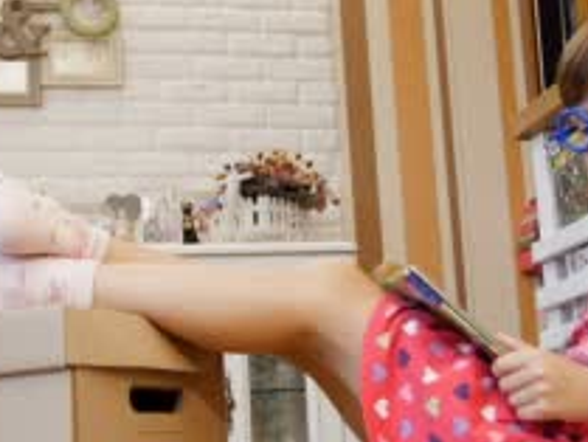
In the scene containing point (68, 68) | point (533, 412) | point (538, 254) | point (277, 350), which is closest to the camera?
point (533, 412)

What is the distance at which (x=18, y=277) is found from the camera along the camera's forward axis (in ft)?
4.61

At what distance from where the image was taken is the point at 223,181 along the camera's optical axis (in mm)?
3122

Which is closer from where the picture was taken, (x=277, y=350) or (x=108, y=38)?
(x=277, y=350)

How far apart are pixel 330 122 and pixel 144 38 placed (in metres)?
0.56

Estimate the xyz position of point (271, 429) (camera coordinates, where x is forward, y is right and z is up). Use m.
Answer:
(2.77, -0.05, -0.49)

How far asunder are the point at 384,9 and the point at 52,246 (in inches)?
87.0

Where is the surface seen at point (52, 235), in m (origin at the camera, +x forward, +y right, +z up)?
(1.41, -0.28, -0.02)

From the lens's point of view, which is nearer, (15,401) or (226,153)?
(15,401)

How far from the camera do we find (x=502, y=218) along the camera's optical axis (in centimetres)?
337

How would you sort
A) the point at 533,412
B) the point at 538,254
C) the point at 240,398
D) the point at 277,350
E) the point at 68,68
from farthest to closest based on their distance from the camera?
the point at 68,68 > the point at 240,398 > the point at 538,254 > the point at 277,350 > the point at 533,412

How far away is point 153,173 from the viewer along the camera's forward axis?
129 inches

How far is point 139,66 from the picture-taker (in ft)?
10.9

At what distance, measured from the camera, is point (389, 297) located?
1281 mm

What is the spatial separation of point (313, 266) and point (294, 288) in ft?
0.13

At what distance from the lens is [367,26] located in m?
3.44

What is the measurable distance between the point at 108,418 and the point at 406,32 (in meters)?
2.41

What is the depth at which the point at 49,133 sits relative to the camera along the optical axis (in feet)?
10.6

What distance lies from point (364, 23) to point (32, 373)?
240cm

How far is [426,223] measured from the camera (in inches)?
131

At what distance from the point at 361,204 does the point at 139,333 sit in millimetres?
2072

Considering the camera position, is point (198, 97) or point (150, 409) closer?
point (150, 409)

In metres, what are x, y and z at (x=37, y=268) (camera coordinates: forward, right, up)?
(1.40, -0.30, -0.06)
